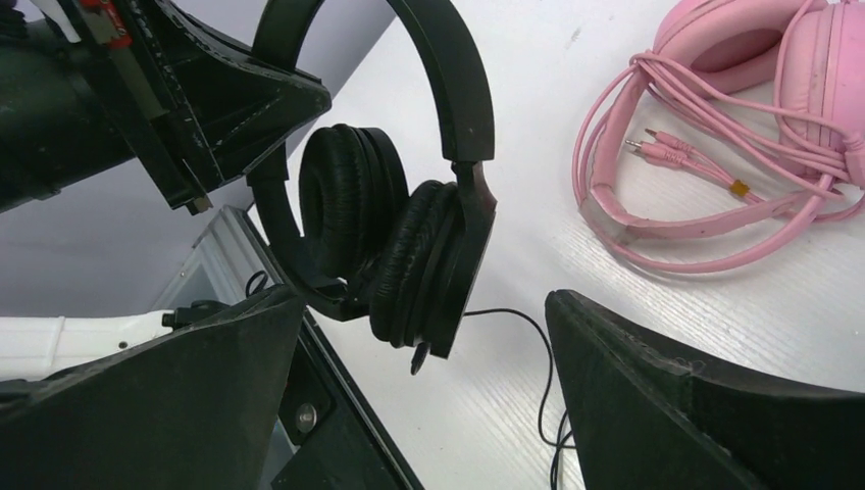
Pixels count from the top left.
- Would denying that the pink headphones at x=730, y=43 is to the left of the black headphones at x=383, y=260 be a mistake?
- no
- Would a left-to-right scan of this photo reach the black headphones at x=383, y=260 before the pink headphones at x=730, y=43?
- yes
